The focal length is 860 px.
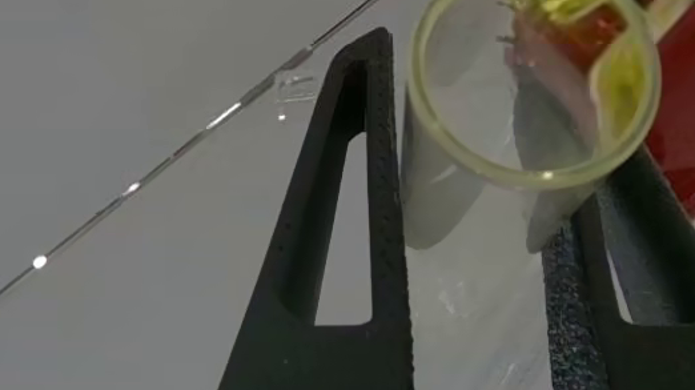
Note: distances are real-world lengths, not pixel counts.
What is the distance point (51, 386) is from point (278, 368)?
0.440m

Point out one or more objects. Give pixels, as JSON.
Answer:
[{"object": "tube", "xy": [466, 225]}]

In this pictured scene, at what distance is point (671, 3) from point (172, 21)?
0.274m

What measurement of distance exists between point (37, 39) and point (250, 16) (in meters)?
0.107

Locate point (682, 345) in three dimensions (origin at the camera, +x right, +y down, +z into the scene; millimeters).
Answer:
(31, 14, 79)

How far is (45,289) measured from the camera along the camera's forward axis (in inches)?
18.46

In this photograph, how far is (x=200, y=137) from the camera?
17.73 inches

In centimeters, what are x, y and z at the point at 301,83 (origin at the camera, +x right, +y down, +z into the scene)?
(-2.3, -5.9, 44.5)

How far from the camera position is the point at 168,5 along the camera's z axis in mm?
430

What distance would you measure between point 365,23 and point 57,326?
9.04 inches

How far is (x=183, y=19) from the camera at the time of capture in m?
0.432

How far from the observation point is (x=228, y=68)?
1.447 feet

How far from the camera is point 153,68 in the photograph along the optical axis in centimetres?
43.9

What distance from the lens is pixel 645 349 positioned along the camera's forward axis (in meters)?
0.079

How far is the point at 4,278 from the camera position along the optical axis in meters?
0.466
